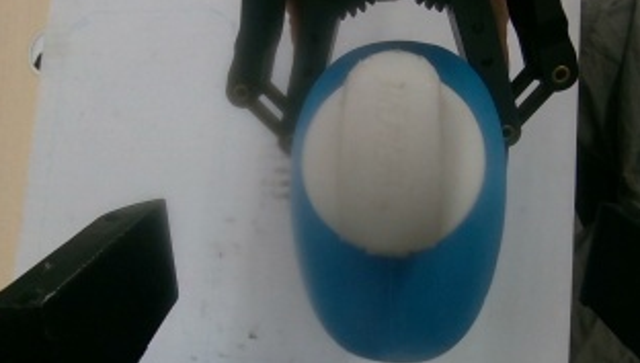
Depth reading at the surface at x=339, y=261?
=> The surface at x=339, y=261 sits about 0.093m away.
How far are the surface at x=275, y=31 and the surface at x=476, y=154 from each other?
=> I get 0.078m.
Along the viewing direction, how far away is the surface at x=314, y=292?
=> Maybe 0.106m.
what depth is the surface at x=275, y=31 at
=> Roughly 0.134m from the viewpoint.
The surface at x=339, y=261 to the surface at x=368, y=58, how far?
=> roughly 0.042m
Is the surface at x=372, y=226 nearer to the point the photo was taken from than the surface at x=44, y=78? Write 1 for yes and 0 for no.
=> 1
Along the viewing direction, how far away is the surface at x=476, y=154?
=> The camera is 0.081m from the surface at x=476, y=154.
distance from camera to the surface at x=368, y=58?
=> The camera is 0.077m from the surface at x=368, y=58.
